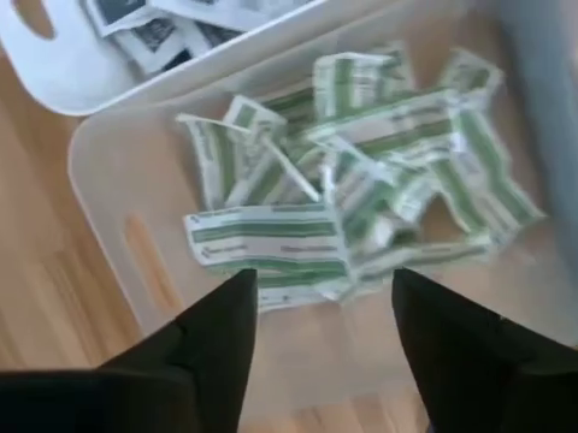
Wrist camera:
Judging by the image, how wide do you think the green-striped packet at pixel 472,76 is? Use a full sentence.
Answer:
The physical width of the green-striped packet at pixel 472,76 comes out to 2.4 cm.
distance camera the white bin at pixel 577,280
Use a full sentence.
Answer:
From the lens, the white bin at pixel 577,280 is about 18.4 cm away.
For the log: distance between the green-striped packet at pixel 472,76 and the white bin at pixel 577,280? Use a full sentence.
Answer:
In the real scene, the green-striped packet at pixel 472,76 and the white bin at pixel 577,280 are separated by 10.9 cm, point to point.
